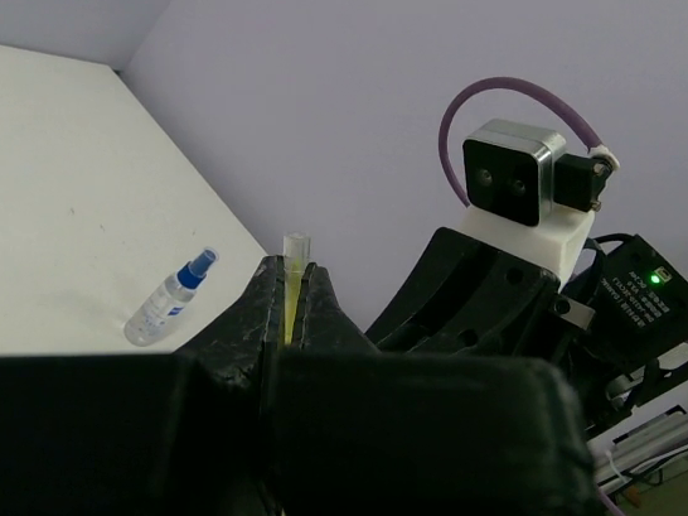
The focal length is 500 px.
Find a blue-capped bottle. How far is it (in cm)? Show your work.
Position in the image: (146, 328)
Edges: (160, 285), (185, 306)
Size in pixels = √((185 − 160)² + (306 − 285)²) = 33 px
True size ≈ 3.1 cm
Depth = focal length × true size / size in pixels = 500 × 3.1 / 33 = 47.0 cm
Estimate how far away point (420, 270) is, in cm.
22.8
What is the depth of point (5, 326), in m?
0.407
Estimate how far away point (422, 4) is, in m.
0.703
